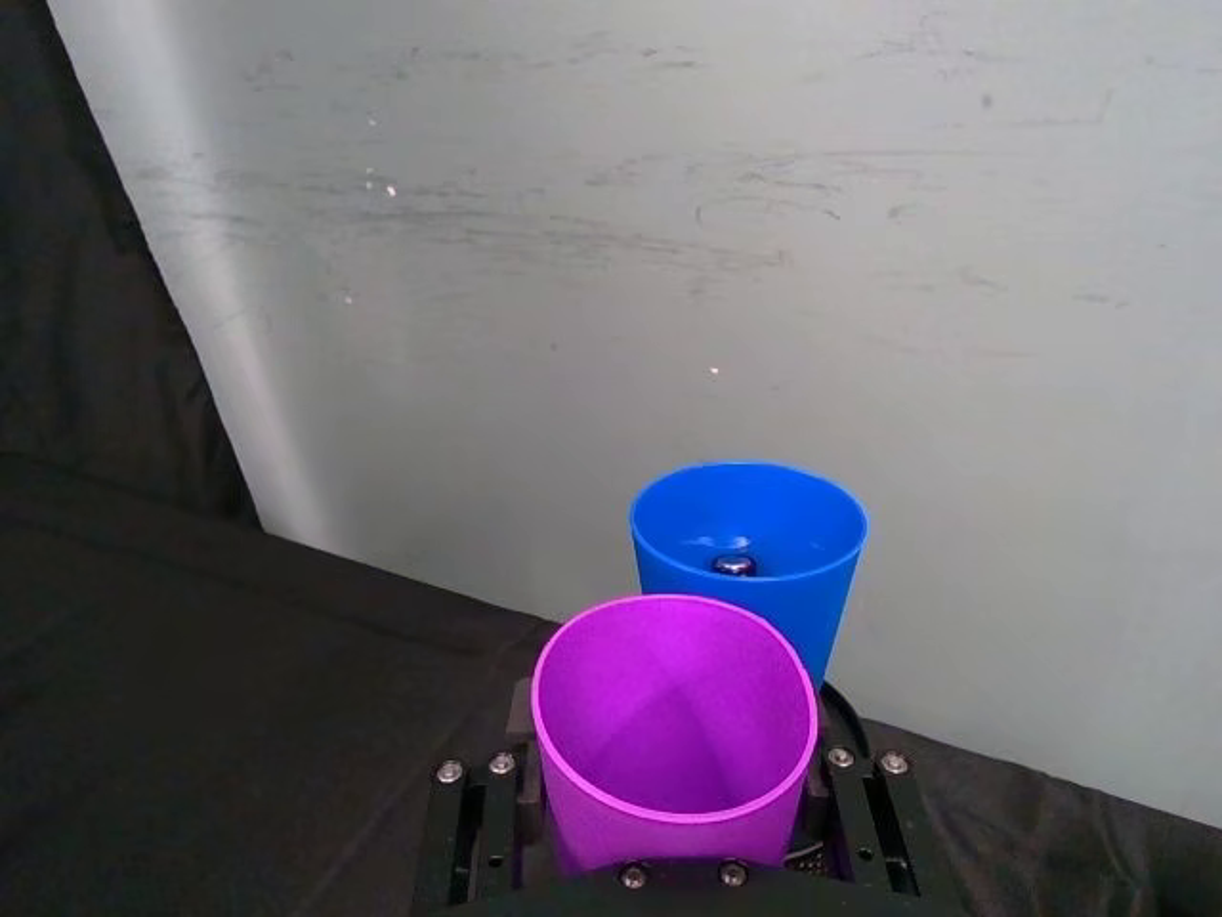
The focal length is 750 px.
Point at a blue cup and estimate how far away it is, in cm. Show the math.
Location: (778, 520)
Edge pixels: (645, 488), (846, 594)
Size in the image = sqrt((846 - 645)^2 + (594 - 488)^2) = 227 px
Real size: about 6.2 cm
Depth = focal length * real size / size in the image = 750 * 6.2 / 227 = 20.5 cm
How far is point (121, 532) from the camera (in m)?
0.540
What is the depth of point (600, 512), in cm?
78.8
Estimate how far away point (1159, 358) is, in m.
0.499
